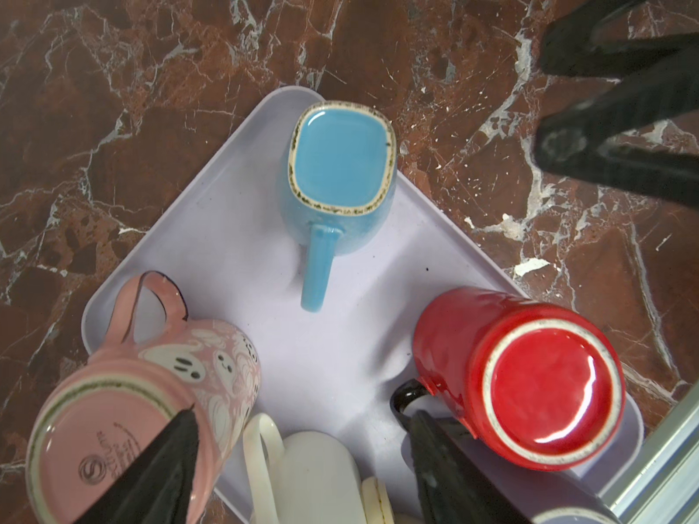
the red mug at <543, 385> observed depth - 0.155 meters
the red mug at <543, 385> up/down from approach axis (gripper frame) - down by 0.037 meters
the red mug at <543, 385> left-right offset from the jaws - right by 0.126 meters
